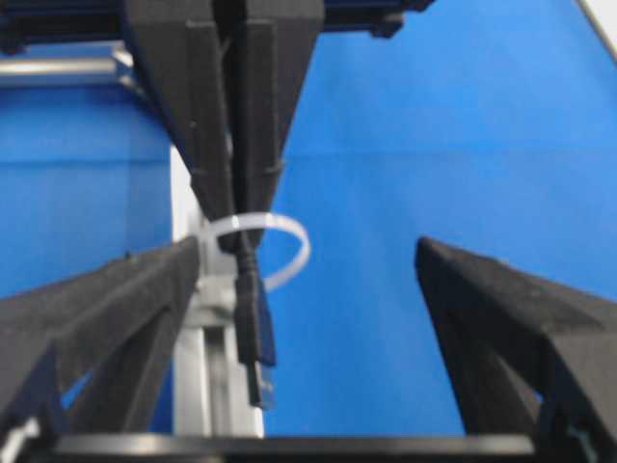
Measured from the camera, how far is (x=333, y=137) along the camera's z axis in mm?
329

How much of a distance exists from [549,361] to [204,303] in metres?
0.153

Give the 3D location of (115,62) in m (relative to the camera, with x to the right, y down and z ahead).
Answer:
(-0.094, -0.086, 0.318)

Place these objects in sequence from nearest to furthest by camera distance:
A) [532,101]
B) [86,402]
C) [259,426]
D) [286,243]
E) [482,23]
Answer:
1. [86,402]
2. [259,426]
3. [286,243]
4. [532,101]
5. [482,23]

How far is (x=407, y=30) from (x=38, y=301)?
35.2 centimetres

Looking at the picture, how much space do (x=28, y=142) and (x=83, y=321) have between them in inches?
9.56

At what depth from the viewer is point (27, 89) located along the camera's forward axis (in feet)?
1.063

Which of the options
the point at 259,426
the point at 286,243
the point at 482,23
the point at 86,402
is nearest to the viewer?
the point at 86,402

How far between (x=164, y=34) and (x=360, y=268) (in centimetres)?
14.4

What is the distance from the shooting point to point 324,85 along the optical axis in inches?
13.99

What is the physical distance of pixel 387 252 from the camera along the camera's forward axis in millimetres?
286

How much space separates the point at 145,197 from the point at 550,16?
0.312 m

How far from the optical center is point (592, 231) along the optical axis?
0.307 meters

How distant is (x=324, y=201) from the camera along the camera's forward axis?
0.301 m

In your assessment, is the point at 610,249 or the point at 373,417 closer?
the point at 373,417

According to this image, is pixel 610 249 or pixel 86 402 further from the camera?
pixel 610 249

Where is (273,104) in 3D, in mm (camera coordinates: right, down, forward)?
(-8, -39, 193)

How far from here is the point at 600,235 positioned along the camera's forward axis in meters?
0.306

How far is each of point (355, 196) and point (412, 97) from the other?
0.087 m

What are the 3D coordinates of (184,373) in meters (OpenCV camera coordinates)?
(-0.039, 0.051, 0.213)

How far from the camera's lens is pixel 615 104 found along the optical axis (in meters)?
0.372

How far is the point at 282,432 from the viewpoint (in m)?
0.229

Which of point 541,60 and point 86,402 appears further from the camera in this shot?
point 541,60
